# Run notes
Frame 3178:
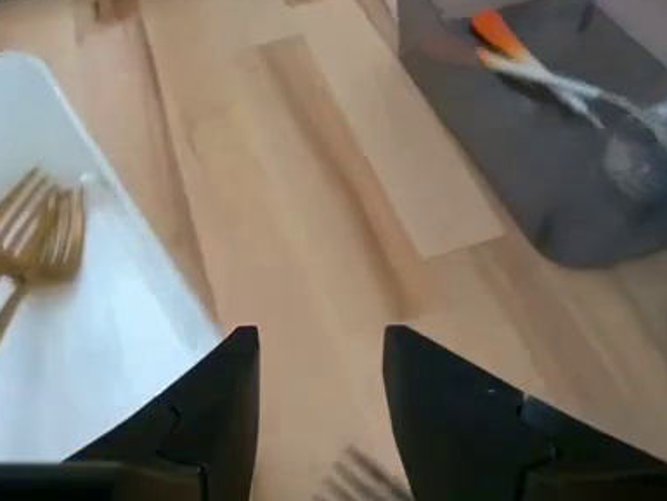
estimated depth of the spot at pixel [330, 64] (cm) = 32.9
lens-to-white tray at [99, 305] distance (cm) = 24.0
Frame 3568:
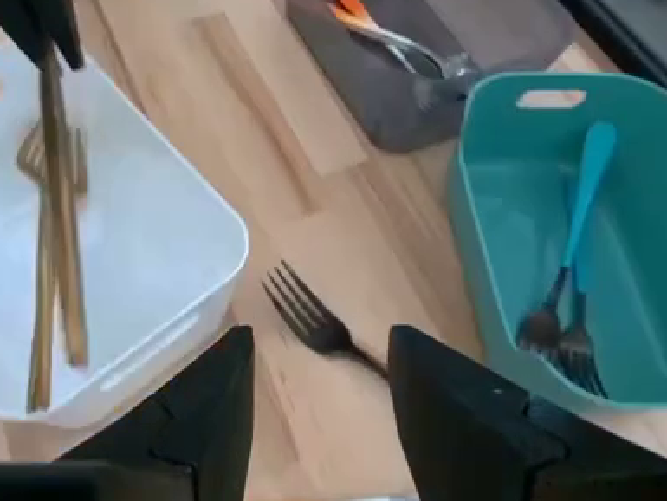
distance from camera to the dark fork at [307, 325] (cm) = 33.9
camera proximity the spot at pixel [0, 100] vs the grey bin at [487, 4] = spot at pixel [0, 100]
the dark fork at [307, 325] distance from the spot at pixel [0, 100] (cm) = 23.1
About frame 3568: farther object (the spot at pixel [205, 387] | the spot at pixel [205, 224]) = spot at pixel [205, 224]
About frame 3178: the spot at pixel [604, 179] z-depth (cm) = 27.2
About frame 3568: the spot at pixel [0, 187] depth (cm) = 33.8
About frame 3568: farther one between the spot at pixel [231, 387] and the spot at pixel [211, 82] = spot at pixel [211, 82]
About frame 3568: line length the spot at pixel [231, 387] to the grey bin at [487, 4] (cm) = 51.8
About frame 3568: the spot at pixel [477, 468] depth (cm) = 7.4
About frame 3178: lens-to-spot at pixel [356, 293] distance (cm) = 24.6
